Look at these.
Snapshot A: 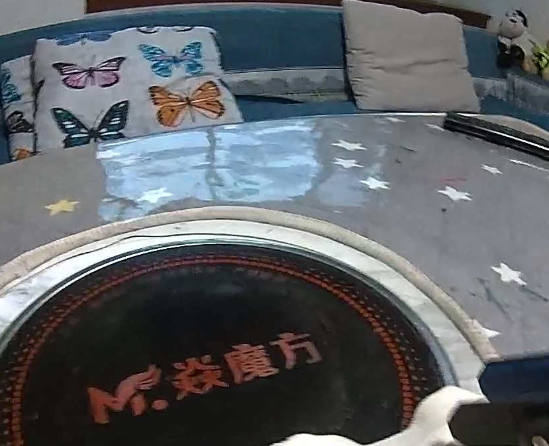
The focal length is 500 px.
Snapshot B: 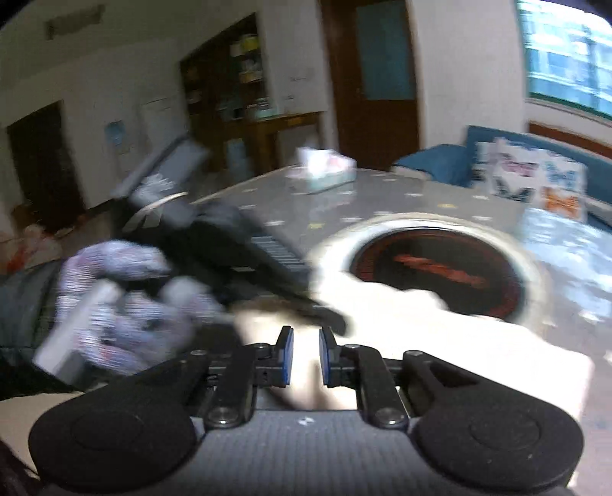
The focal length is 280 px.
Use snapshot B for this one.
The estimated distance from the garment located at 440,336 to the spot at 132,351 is 238 mm.
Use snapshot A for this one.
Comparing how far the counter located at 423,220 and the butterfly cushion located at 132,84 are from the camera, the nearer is the counter.
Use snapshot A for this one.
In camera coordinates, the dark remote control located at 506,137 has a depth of 579 mm.
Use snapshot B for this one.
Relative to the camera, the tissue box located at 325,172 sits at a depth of 609 mm.
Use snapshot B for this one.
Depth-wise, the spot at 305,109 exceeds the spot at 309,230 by 2084 mm.
